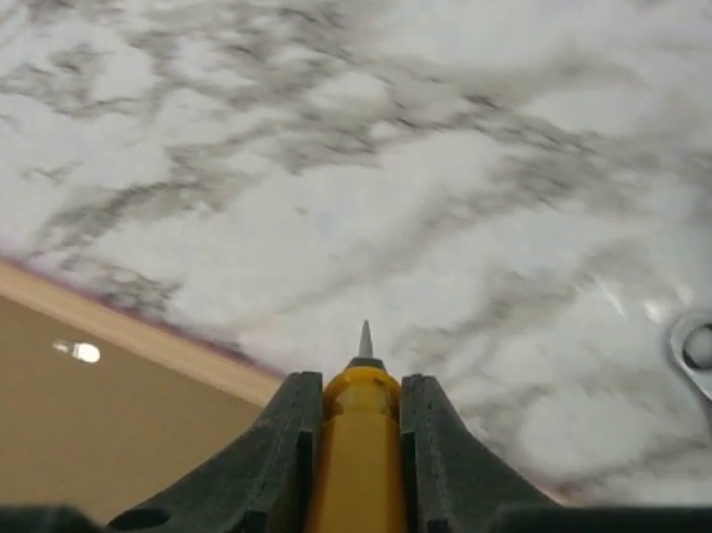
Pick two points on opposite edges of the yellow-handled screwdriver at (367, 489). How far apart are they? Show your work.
Actual span: about 1.4 cm
Endpoints: (313, 489), (402, 489)
Apparent span = 402 - 313 = 89 px
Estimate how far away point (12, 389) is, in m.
0.36
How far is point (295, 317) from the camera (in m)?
0.35
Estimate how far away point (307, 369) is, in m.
0.35
